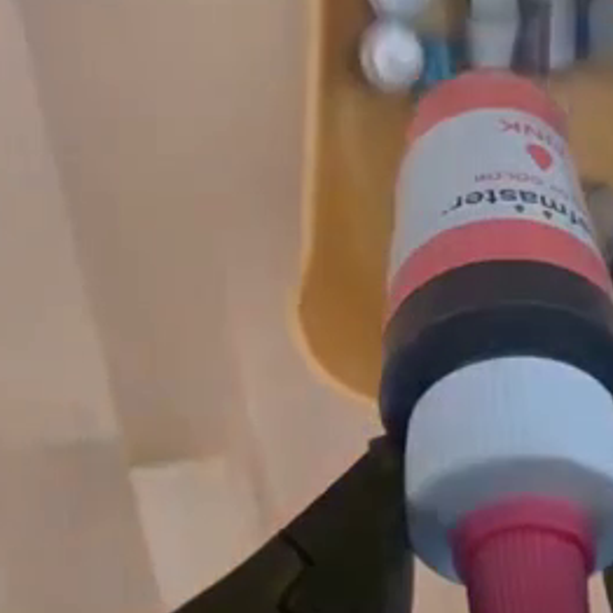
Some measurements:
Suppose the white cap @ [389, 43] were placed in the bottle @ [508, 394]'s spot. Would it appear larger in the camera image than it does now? Yes.
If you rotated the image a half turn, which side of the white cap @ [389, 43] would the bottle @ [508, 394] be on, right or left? Left.
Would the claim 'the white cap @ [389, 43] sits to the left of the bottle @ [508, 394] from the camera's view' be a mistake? No.
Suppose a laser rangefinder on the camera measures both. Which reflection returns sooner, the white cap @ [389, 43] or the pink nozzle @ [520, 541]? The pink nozzle.
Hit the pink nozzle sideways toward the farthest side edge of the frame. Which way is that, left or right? Left.
